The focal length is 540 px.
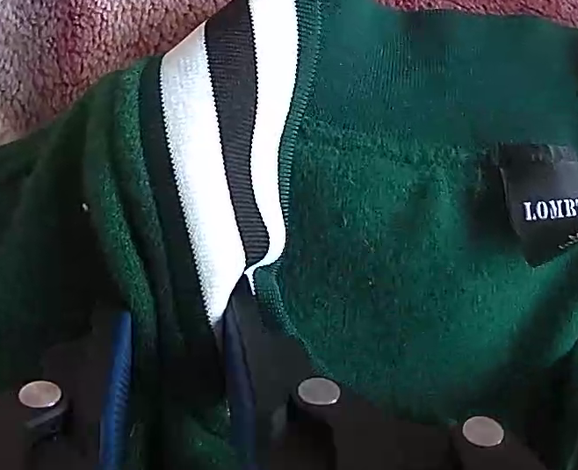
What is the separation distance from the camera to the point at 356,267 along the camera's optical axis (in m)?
0.128

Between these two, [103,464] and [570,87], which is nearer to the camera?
[103,464]

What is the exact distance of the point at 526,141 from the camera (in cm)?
13.5

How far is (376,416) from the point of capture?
79 mm

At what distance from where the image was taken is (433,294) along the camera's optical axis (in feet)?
0.419

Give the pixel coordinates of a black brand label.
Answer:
(553, 206)

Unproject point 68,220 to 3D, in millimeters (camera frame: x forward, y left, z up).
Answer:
(115, 50, 3)

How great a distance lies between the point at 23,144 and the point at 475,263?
11.9 cm

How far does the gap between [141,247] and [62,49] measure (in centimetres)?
7.9

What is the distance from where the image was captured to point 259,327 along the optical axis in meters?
0.098

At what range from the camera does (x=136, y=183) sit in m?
0.100

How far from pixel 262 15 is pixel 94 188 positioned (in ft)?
0.170

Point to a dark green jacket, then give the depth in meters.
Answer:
(392,253), 0.128 meters

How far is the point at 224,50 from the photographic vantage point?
10.6 centimetres

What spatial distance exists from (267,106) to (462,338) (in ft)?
0.242

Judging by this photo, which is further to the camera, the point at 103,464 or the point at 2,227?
the point at 2,227

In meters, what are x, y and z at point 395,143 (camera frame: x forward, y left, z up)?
(0.134, -0.028, 0.022)

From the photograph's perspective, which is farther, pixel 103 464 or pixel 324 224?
pixel 324 224

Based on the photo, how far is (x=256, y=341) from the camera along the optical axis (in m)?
0.095
